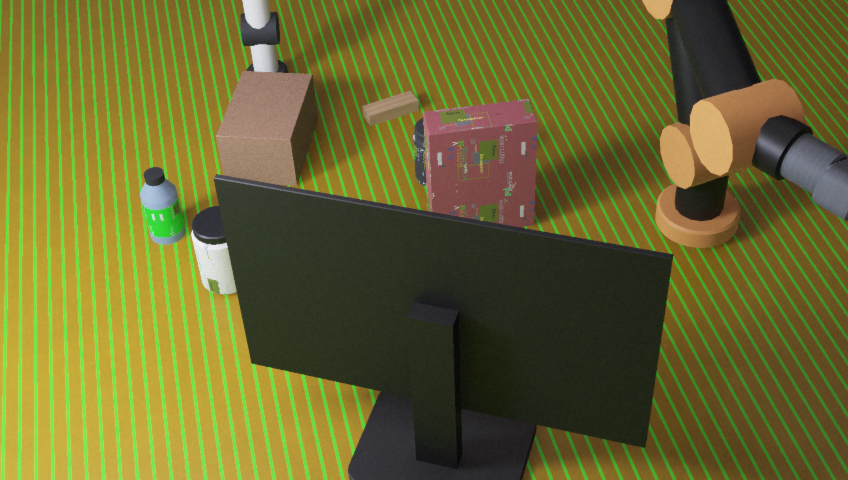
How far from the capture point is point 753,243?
1851 mm

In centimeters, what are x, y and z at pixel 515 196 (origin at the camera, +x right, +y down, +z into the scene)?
(14.0, -6.6, 185.0)

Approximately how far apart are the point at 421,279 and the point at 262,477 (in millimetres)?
388

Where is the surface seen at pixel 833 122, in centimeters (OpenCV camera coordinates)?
(69.4, -19.9, 205.7)

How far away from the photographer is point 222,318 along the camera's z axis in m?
1.78

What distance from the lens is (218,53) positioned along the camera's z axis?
7.469ft

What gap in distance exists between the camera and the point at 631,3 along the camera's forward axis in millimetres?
2348

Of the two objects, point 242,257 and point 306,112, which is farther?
point 306,112

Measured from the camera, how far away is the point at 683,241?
1.84 m

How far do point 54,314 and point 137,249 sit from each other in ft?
0.55

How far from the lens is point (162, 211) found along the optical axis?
1852mm

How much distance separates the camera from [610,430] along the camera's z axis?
1.45 meters

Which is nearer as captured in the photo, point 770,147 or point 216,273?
point 770,147

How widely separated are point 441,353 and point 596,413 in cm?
20.1

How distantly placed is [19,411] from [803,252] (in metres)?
1.16

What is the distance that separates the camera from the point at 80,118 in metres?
2.15

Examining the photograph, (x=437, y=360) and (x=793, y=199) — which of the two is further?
(x=793, y=199)
